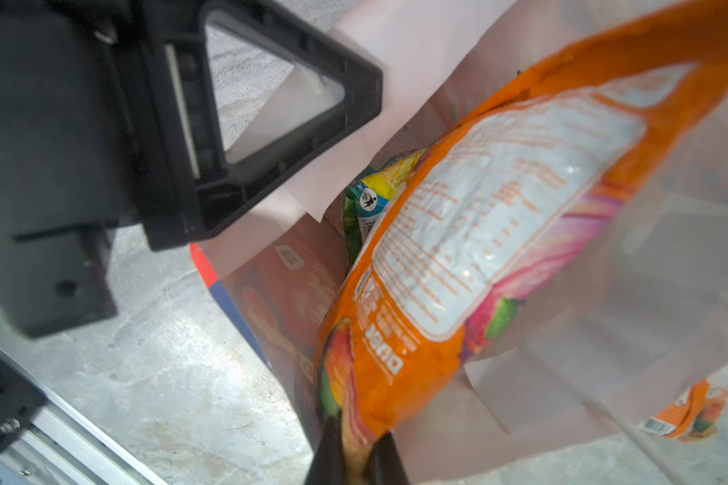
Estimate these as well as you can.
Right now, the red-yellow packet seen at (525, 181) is 79 millimeters from the gripper tips.
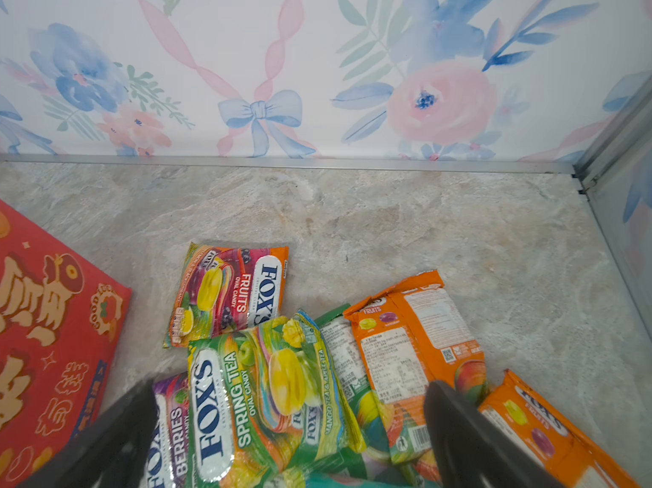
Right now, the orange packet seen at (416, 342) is 239 millimeters from the gripper tips.
